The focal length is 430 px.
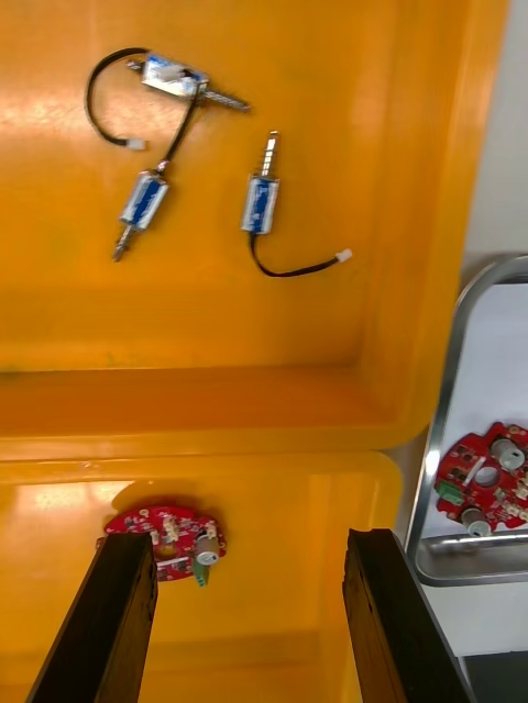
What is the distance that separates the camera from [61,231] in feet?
0.79

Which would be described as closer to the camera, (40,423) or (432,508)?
(40,423)

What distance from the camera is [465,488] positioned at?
1.074ft

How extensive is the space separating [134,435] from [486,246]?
0.23 meters

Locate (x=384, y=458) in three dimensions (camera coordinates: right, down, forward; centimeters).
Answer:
(7.2, 6.5, 23.6)

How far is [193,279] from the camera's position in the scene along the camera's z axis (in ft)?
0.85

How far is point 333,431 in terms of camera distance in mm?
228

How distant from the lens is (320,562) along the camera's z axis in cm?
35.3

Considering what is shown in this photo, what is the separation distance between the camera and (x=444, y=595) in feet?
1.26

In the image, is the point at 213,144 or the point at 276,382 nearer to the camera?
the point at 213,144

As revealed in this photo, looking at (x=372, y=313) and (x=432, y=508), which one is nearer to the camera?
(x=372, y=313)

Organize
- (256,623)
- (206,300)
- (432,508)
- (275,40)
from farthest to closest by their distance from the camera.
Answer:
(256,623) > (432,508) > (206,300) > (275,40)

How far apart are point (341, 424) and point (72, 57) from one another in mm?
230

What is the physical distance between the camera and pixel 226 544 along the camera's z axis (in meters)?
0.33

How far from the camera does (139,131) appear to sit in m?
0.23

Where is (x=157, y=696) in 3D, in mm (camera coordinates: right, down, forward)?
(-85, 317, 379)

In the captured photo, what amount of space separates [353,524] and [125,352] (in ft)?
0.60

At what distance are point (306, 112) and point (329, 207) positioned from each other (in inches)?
2.01

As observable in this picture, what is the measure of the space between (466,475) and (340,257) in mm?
198

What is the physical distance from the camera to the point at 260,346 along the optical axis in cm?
27.8

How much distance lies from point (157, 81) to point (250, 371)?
6.64 inches

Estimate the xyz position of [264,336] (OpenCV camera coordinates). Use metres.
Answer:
(0.007, -0.003, 0.275)

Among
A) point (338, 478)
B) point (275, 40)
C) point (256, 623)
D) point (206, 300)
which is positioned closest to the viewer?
point (275, 40)
